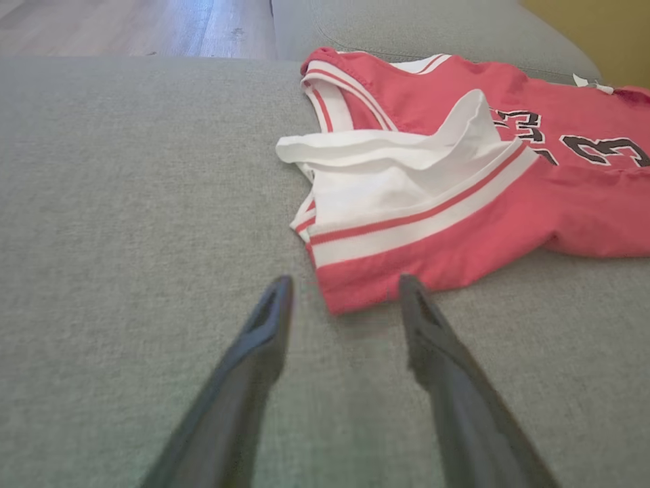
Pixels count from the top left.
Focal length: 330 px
### Please compute the straight-line distance between the garment located at column 521, row 196 and the spot at column 550, row 440. [cm] Tell me briefly.
Roughly 11.1cm.

### how far away is the spot at column 191, row 379 from the camera in this shot
[cm] Tell me briefly.
Depth: 11.8cm.

### Which is farther out, the spot at column 550, row 440 or the garment located at column 521, row 196? Tell me briefly.
The garment located at column 521, row 196 lies farther out.

### Based on this photo, what's the distance between the spot at column 462, row 224 and the spot at column 639, row 252, in cm? Tell me briefly.
I get 11.5cm.

### What's the distance to the spot at column 206, row 127 from the camera position, in cm? Tell me briefly.
That's 21.2cm.

